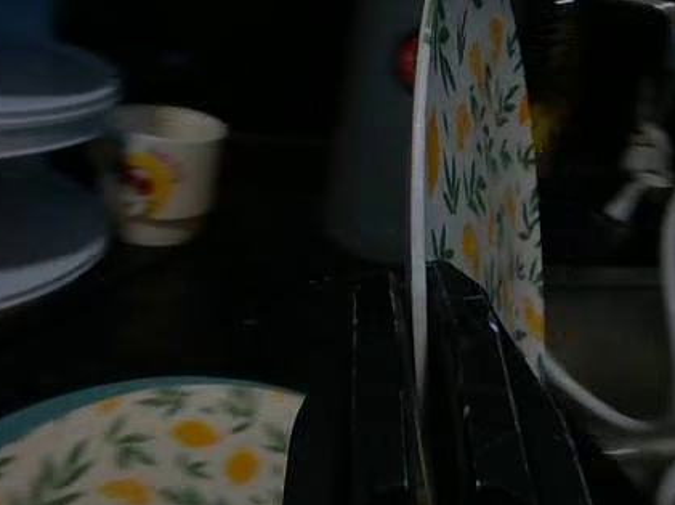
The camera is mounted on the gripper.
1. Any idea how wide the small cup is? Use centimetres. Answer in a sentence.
My estimate is 6.2 centimeters.
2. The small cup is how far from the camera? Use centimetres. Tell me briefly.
Approximately 42.5 centimeters.
